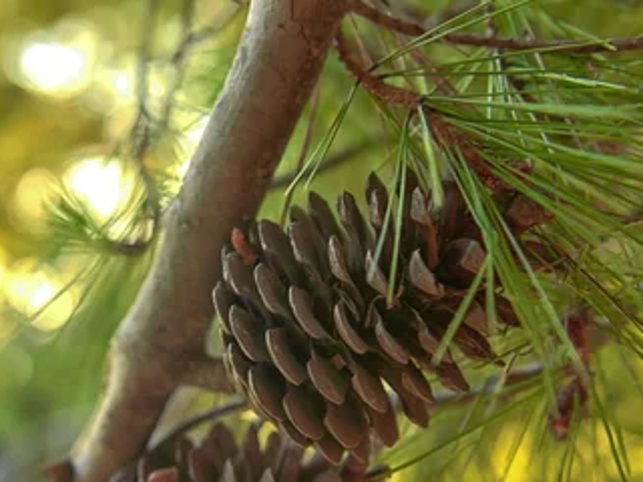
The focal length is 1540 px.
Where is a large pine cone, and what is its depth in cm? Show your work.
Location: (350, 318)
Edges: (238, 386), (535, 205)
Size in pixels = √((535 - 238)² + (386 - 205)²) = 348 px
Physical size ≈ 8.4 cm
Distance from the camera = focal length × physical size / size in pixels = 1540 × 8.4 / 348 = 37.2 cm
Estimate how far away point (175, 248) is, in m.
0.399
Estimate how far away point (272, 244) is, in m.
0.377
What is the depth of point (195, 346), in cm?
41.1
